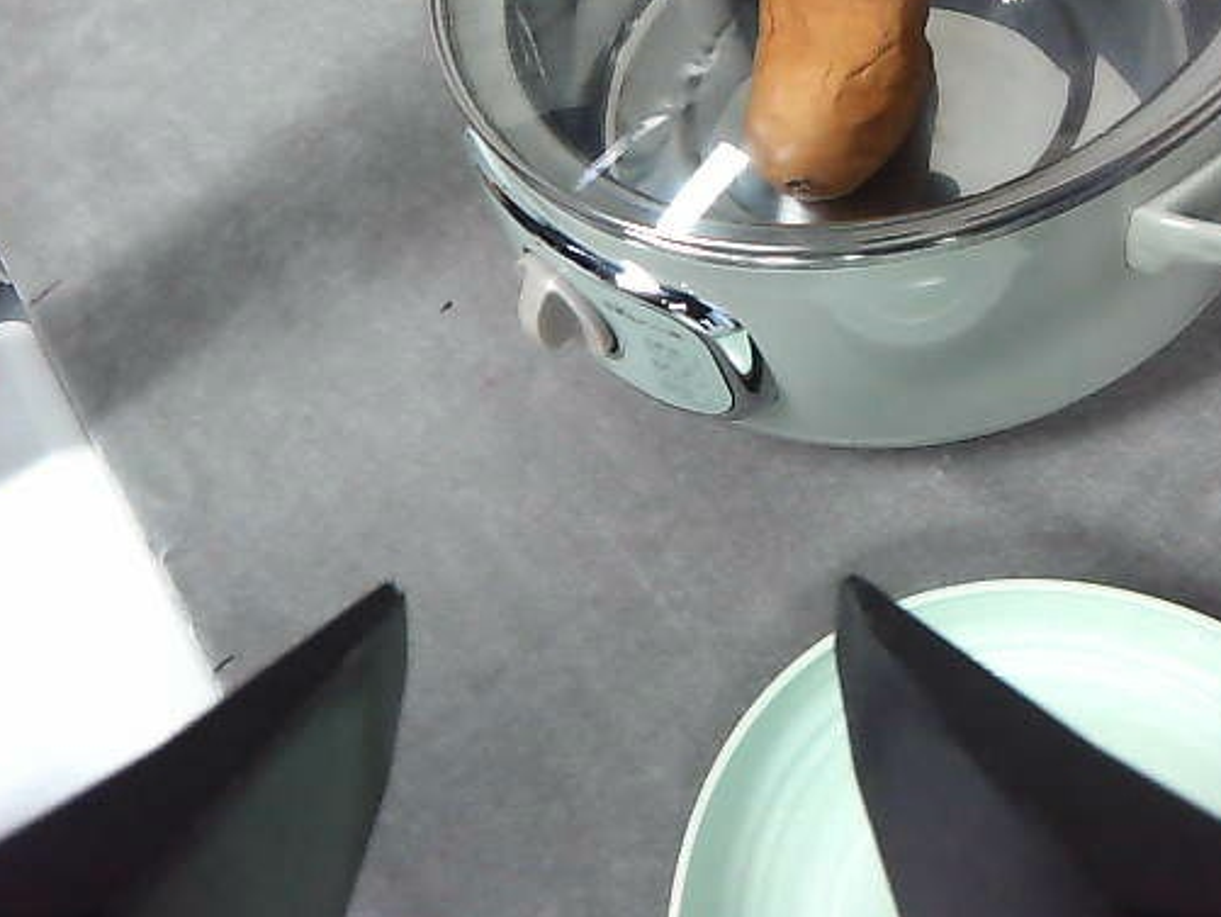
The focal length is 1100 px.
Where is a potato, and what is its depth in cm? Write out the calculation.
Pixel: (842, 64)
Edge pixels: (756, 45), (930, 64)
Apparent size = √((930 − 756)² + (64 − 45)²) = 175 px
Real size ≈ 5.3 cm
Depth = focal length × real size ÷ apparent size = 1100 × 5.3 ÷ 175 = 33.3 cm
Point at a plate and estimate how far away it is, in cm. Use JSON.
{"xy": [1183, 696], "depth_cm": 30.3}
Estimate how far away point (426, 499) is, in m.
0.411
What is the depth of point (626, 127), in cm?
40.7
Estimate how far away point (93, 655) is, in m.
0.424
